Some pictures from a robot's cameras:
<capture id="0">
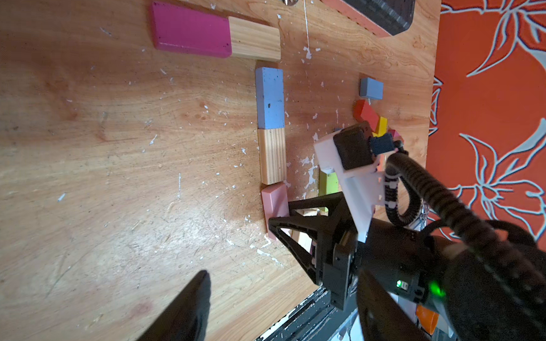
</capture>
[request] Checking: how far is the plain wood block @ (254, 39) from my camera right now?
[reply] 20.2cm.
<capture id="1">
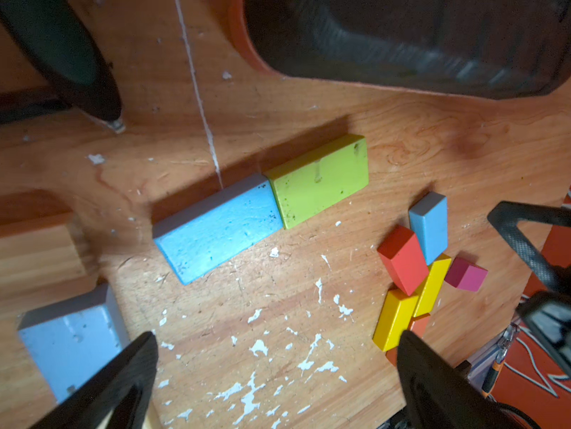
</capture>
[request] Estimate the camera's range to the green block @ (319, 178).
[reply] 13.2cm.
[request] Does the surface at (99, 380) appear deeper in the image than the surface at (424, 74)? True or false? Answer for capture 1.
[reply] False.
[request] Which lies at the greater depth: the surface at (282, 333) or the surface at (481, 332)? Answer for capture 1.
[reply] The surface at (481, 332).
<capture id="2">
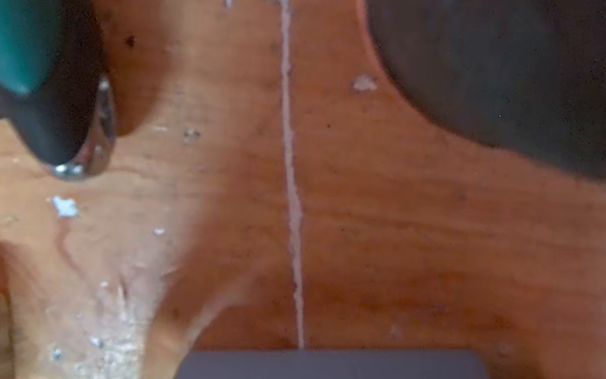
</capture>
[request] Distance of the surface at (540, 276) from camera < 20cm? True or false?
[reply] True.
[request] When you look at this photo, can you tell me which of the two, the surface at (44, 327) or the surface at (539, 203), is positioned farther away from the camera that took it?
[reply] The surface at (44, 327).
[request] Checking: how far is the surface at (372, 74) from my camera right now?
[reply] 8.7cm.
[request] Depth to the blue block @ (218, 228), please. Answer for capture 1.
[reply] 11.3cm.
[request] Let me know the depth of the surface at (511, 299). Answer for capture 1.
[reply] 45.0cm.
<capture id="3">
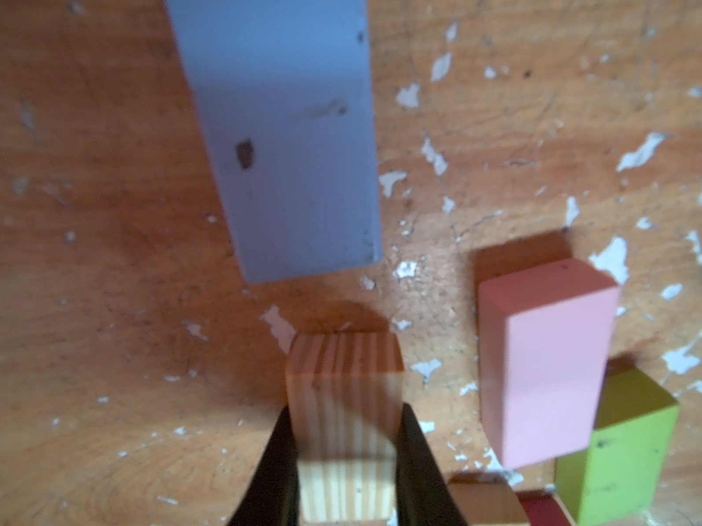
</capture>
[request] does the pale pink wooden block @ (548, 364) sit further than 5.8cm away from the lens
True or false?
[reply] True.
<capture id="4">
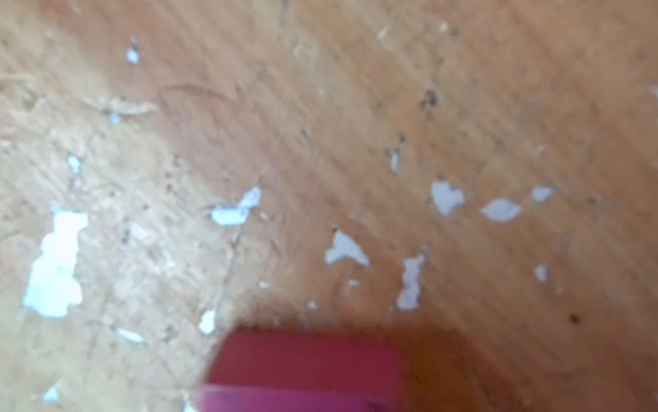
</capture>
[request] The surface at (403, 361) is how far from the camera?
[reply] 9.4cm.
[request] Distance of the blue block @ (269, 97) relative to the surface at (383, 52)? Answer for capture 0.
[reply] 30.4cm.
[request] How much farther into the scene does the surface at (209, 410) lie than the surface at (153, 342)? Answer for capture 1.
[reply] 7.8cm.
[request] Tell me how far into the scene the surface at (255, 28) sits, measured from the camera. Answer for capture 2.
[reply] 8.8cm.
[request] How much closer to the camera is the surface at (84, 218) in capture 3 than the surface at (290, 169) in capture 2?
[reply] 3.1cm.
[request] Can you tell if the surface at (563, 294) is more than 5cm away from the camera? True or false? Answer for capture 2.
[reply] True.
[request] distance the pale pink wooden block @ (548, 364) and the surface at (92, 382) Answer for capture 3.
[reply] 12.1cm.
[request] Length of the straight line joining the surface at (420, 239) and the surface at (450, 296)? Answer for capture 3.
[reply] 1.9cm.
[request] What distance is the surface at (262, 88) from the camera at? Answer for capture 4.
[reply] 8.6cm.
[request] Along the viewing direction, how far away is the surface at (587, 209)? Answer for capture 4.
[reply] 8.6cm.
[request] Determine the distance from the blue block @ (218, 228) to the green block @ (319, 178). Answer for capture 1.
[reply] 6.0cm.
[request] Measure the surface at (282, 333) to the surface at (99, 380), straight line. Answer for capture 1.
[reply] 12.9cm.
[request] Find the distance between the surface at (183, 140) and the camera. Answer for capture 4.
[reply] 8.9cm.
